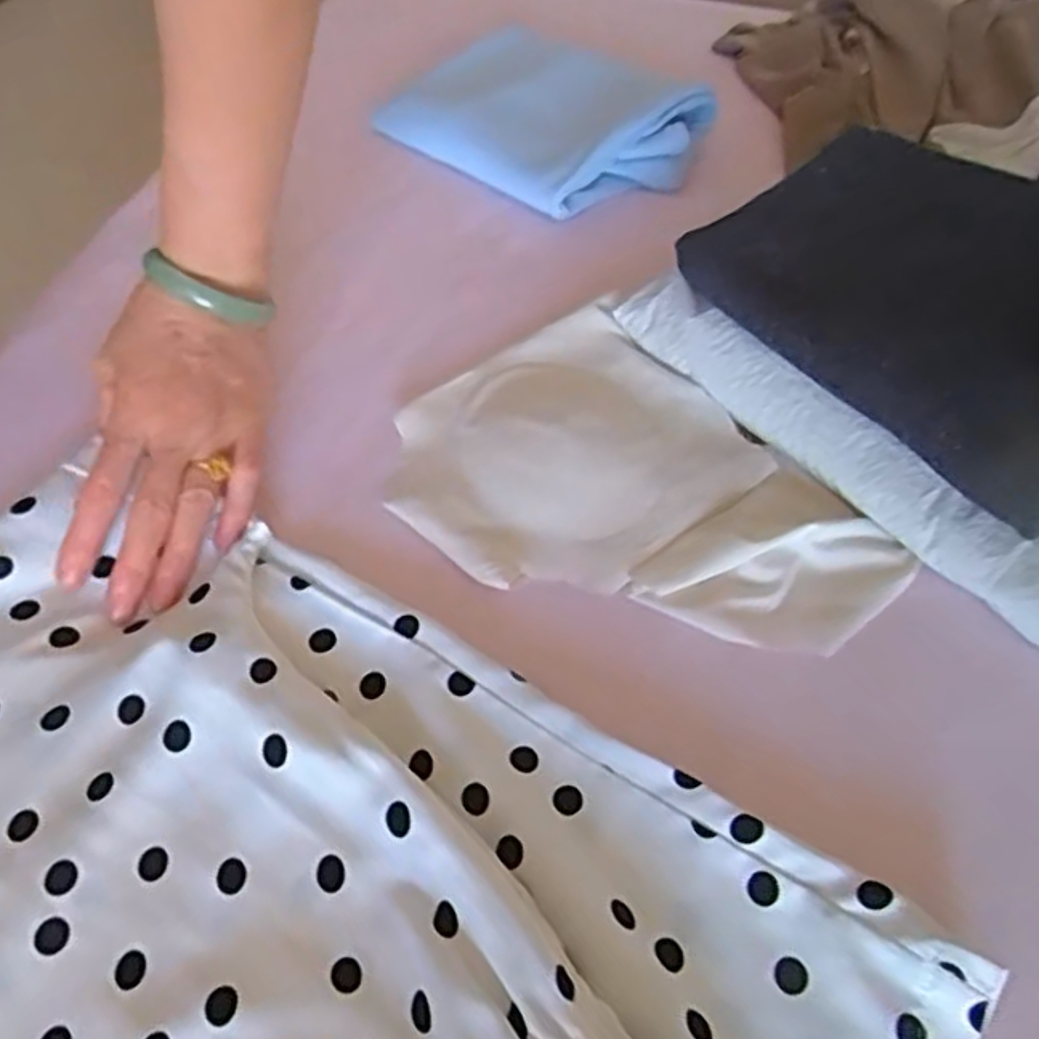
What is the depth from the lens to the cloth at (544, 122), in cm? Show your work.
Edge pixels: (399, 87), (684, 180)
Real span across the view ~ 21.4 cm
Apparent span = sqrt((684 - 399)**2 + (180 - 87)**2) = 300 px
Focal length ~ 930 px
Distance from the camera = focal length * real span / apparent span = 930 * 21.4 / 300 = 66.3 cm
